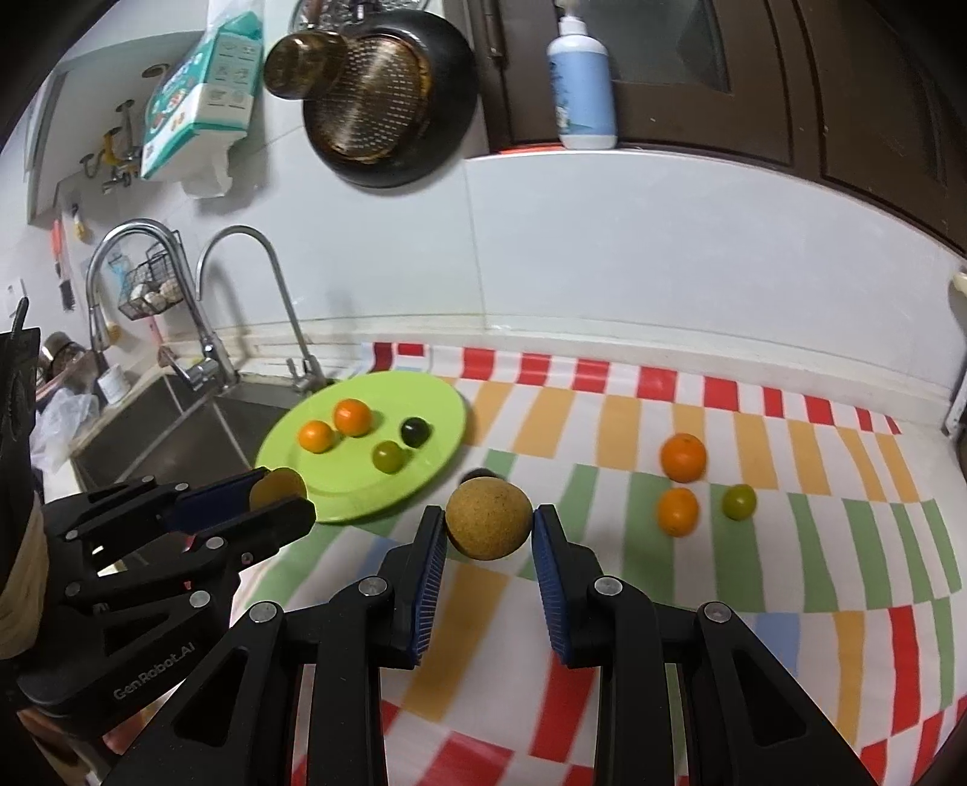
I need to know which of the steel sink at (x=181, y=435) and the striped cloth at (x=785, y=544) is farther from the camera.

The steel sink

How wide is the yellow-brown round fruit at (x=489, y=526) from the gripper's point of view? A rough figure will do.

About 3 cm

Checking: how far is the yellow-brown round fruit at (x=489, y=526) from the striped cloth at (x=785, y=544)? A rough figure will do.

About 26 cm

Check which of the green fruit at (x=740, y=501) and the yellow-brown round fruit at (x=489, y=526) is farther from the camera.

The green fruit

